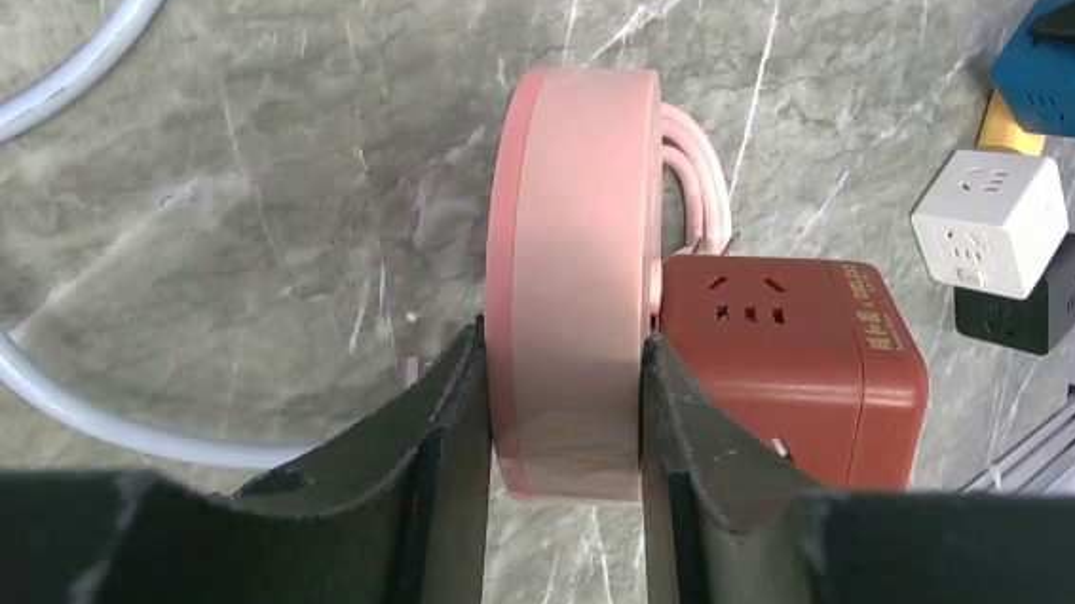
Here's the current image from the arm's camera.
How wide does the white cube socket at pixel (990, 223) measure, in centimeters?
8.5 centimeters
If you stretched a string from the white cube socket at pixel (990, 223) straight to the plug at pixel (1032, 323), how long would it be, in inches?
3.8 inches
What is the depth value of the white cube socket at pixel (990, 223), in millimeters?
400 millimeters
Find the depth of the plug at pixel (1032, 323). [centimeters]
45.4 centimeters
